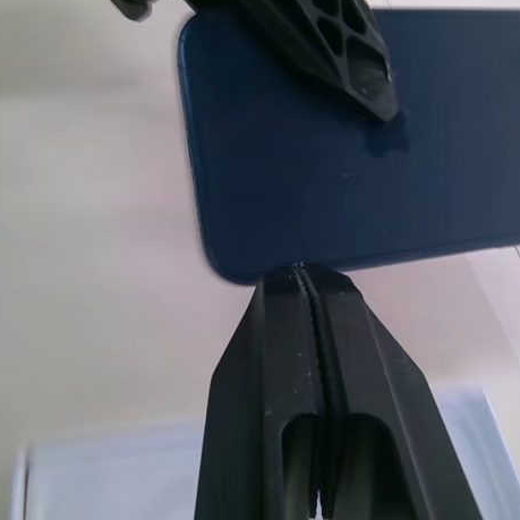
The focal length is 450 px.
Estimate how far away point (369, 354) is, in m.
0.066
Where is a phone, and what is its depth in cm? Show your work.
Location: (500, 152)
Edge pixels: (402, 10), (407, 259)
Apparent span = √((407 − 402)² + (259 − 10)²) = 249 px
True span ≈ 7.1 cm
Distance = focal length × true span ÷ apparent span = 450 × 7.1 ÷ 249 = 12.8 cm
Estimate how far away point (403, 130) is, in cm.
12.3
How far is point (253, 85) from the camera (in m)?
0.115
